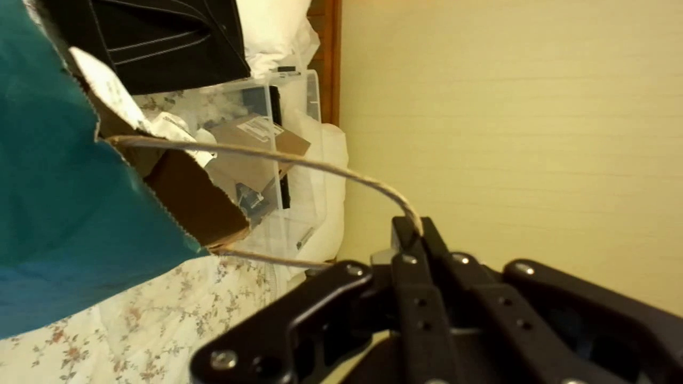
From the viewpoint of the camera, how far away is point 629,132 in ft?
4.973

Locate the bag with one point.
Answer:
[80,187]

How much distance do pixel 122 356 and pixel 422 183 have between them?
1307mm

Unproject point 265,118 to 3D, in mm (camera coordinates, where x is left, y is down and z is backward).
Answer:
(224, -218, -1115)

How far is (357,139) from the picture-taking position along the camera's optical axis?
6.214 ft

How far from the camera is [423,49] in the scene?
1811 millimetres

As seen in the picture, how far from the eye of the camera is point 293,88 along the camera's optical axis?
1.382 metres

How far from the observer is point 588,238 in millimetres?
1555

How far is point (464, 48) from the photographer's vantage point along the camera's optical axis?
173.8 centimetres

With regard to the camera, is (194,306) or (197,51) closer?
(197,51)

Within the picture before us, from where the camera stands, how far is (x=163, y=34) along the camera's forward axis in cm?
81.5

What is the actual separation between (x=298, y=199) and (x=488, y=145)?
85.4cm

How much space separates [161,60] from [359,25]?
52.96 inches

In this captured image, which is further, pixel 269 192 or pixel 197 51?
pixel 269 192

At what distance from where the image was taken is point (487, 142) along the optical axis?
1.689m

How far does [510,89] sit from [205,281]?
1.415 metres

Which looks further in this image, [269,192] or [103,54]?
[269,192]

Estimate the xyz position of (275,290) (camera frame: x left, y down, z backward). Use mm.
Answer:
(262, 361, -1475)
